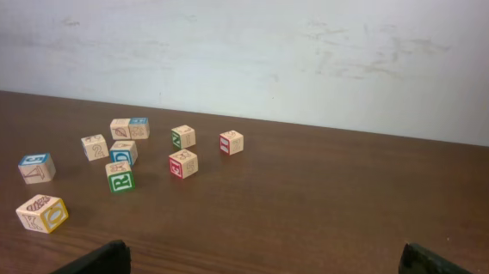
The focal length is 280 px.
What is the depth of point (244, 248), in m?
0.311
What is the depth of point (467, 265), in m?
0.310
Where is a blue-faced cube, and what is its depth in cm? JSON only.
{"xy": [37, 168], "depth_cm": 38.0}
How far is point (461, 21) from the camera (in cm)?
49.0
